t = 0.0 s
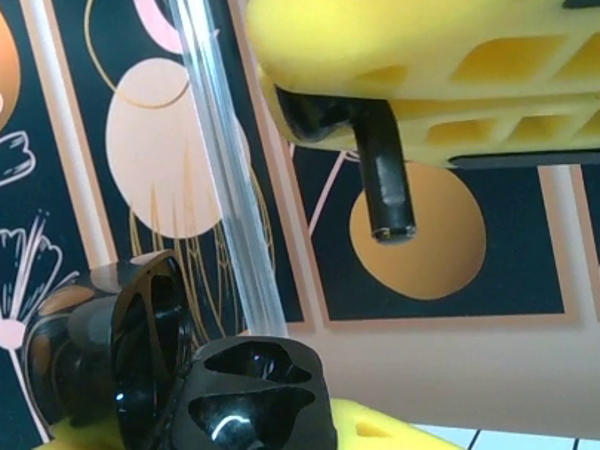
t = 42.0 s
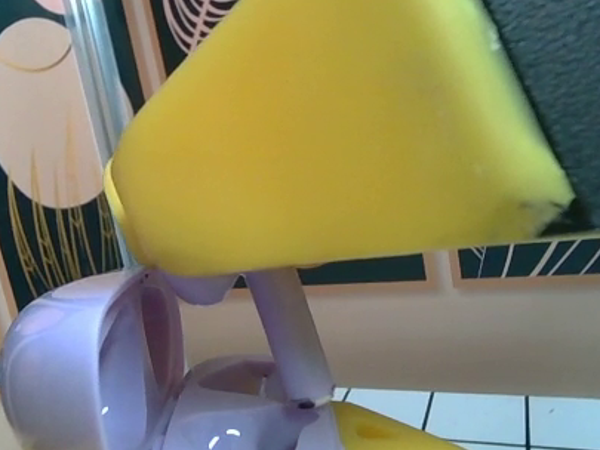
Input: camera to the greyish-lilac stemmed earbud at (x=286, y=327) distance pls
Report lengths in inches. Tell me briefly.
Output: Maybe 3.0 inches.
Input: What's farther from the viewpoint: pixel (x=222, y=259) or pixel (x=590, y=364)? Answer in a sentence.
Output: I think pixel (x=590, y=364).
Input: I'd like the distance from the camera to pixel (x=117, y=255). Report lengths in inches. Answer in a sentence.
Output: It's roughly 33.5 inches from the lens.
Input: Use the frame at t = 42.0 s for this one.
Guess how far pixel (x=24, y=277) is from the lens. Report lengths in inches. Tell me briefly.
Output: About 26.8 inches.
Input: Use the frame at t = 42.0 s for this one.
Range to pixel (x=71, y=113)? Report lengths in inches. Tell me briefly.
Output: Approximately 30.7 inches.
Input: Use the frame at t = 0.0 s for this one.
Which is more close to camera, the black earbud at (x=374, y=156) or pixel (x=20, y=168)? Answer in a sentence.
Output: The black earbud at (x=374, y=156) sits closer.
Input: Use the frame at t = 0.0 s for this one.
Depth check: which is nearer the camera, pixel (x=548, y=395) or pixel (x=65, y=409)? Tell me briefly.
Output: Looks like pixel (x=65, y=409).
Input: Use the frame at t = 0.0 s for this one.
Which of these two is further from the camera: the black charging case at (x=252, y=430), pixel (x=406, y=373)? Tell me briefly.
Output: Pixel (x=406, y=373), by depth.
